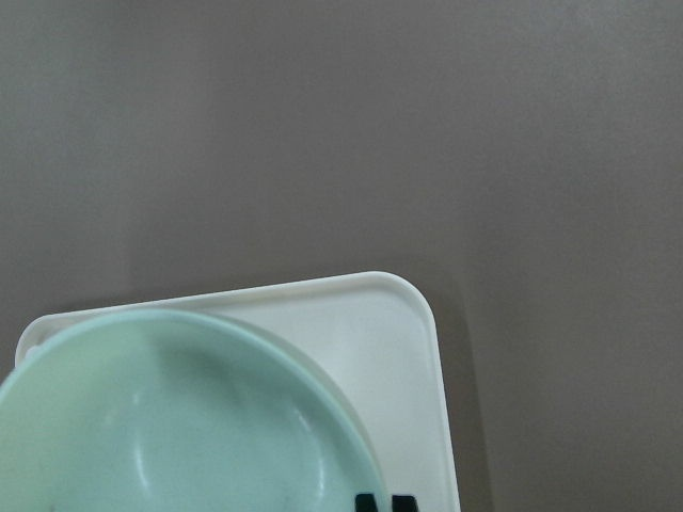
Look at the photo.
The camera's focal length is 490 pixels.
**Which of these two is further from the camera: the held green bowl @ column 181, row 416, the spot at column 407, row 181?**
the spot at column 407, row 181

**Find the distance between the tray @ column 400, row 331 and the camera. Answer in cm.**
roughly 29.4 cm

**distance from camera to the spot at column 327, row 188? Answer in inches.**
roughly 12.4 in

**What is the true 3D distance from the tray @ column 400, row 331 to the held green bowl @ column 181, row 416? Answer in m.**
roughly 0.136 m

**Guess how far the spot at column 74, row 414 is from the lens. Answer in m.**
roughly 0.203 m

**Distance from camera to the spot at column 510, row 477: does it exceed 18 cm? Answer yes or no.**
yes

